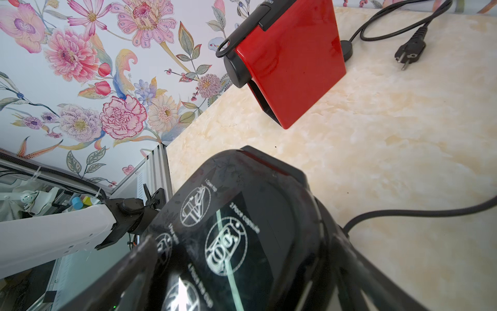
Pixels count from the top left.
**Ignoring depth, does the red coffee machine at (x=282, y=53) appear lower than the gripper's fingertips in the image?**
no

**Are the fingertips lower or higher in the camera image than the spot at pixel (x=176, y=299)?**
higher

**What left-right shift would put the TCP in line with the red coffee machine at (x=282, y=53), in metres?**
right by 0.067 m

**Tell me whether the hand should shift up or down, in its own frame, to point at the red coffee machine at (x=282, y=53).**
up

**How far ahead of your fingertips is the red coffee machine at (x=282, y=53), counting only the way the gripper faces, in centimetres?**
28.3 cm

